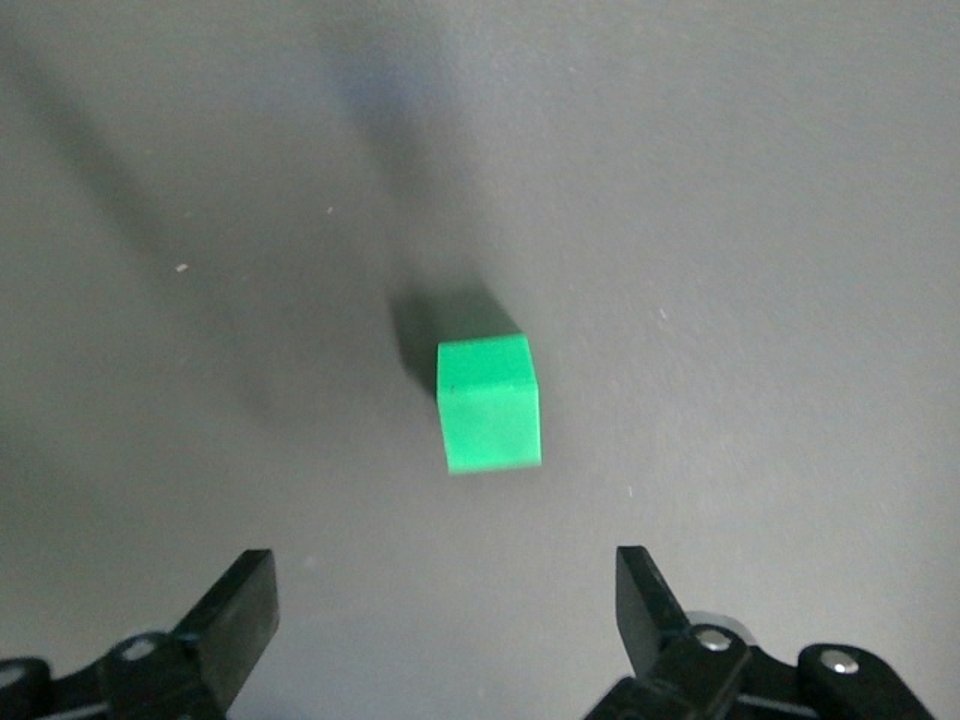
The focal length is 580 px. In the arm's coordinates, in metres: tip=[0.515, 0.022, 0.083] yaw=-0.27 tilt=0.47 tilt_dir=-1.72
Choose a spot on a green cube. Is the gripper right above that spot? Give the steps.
Green cube: at (488, 393)
Going straight down, the gripper lands at: (445, 448)
Offset right in the image ≈ 0.016 m
Offset up in the image ≈ 0.023 m
Image right, in the arm's axes = (cos(yaw), sin(yaw)) = (cos(-0.27), sin(-0.27)) = (0.964, -0.267)
Image up, in the arm's axes = (-sin(yaw), cos(yaw)) = (0.267, 0.964)
Move = offset right × image right + offset up × image up = 0.016 × (0.964, -0.267) + 0.023 × (0.267, 0.964) = (0.022, 0.018) m
New position = tip + move = (0.515, 0.022) + (0.022, 0.018) = (0.537, 0.040) m
Length of the move = √(0.022² + 0.018²) = 0.028 m
Lined up (within 0.02 m)? 0.028 ≥ 0.02, so no
